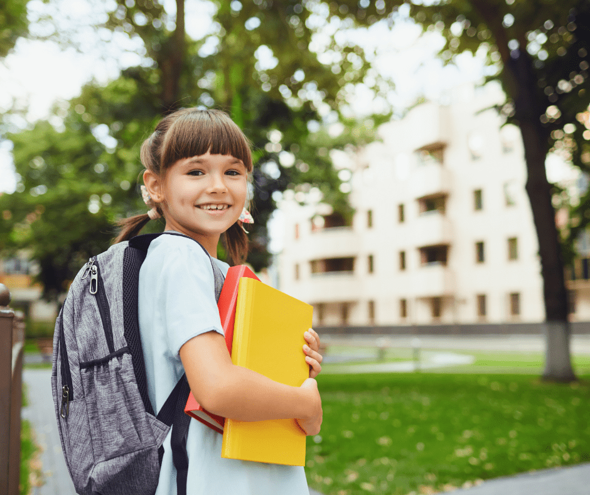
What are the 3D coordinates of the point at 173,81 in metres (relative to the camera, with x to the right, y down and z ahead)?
(-2.32, -3.16, 10.90)

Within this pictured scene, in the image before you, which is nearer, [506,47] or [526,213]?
[506,47]

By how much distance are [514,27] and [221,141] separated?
11.8m

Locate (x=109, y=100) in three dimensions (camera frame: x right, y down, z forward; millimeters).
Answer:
(-5001, -3951, 15383)

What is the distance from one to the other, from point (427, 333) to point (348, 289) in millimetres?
8515

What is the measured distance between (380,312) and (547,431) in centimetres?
3721

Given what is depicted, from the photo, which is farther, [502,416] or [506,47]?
[506,47]

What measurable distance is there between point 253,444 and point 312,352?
1.08 feet

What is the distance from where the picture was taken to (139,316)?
138 cm

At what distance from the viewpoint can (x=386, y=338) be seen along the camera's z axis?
135ft

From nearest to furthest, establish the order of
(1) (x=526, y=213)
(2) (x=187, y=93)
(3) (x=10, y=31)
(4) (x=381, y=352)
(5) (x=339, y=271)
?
(3) (x=10, y=31) → (2) (x=187, y=93) → (4) (x=381, y=352) → (1) (x=526, y=213) → (5) (x=339, y=271)

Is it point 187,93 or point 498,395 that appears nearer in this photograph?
point 498,395

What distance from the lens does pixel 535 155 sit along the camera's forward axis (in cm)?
1243

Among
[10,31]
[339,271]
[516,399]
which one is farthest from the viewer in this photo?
[339,271]

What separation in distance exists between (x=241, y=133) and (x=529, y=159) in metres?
12.2

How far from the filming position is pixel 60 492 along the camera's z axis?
475 cm

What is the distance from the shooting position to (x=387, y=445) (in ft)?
20.4

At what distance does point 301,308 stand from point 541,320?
36552 mm

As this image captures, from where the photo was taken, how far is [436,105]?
39.3m

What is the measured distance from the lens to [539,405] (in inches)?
341

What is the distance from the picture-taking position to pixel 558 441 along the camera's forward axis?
6.36 metres

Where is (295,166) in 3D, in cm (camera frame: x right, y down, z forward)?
(1, -293, 2072)

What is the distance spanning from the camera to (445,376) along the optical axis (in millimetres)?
14047
